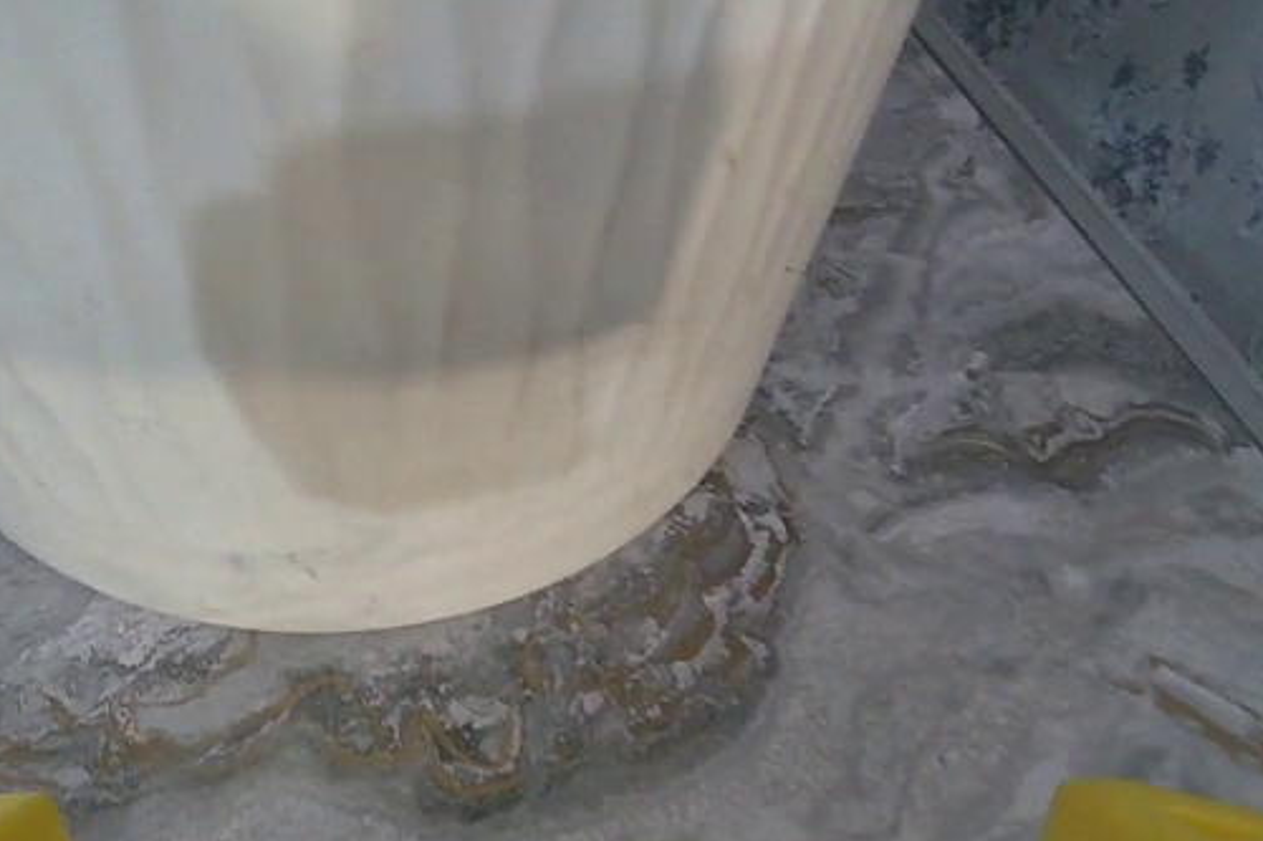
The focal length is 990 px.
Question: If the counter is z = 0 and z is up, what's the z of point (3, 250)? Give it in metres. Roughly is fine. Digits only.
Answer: 0.10

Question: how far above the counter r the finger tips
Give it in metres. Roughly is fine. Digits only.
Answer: 0.09

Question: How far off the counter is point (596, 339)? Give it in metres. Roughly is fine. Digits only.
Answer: 0.08

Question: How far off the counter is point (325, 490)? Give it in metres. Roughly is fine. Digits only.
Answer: 0.05

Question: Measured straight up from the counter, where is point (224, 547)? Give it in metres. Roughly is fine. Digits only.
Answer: 0.04

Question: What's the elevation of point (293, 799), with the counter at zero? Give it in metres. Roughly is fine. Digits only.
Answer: 0.00

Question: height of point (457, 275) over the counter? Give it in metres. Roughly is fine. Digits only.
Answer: 0.10

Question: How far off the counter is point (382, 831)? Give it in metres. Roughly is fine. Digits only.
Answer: 0.00

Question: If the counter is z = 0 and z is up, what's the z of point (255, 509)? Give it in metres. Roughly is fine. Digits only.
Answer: 0.05

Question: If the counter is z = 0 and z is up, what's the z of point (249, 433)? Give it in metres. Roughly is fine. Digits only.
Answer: 0.07

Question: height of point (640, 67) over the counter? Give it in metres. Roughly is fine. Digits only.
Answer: 0.12

